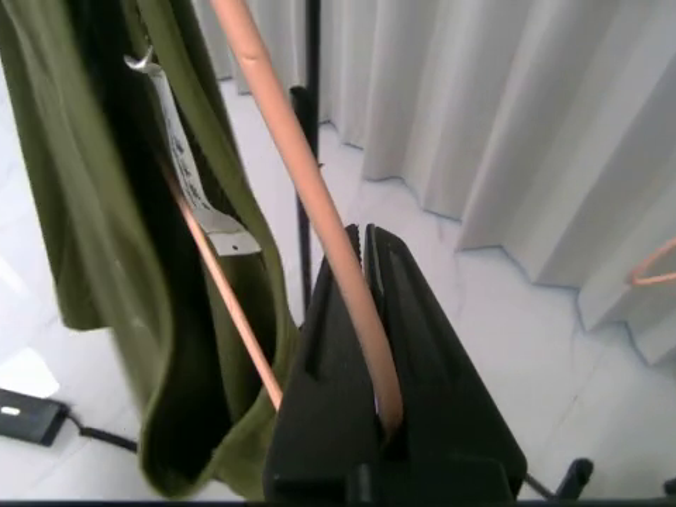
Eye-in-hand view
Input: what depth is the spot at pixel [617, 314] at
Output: Approximately 1234 mm.
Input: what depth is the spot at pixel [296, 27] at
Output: Approximately 1465 mm.
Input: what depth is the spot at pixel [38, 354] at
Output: Approximately 1186 mm.
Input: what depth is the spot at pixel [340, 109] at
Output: Approximately 1590 mm.
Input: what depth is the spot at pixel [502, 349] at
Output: Approximately 1272 mm.
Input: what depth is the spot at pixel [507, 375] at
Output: Approximately 1227 mm.
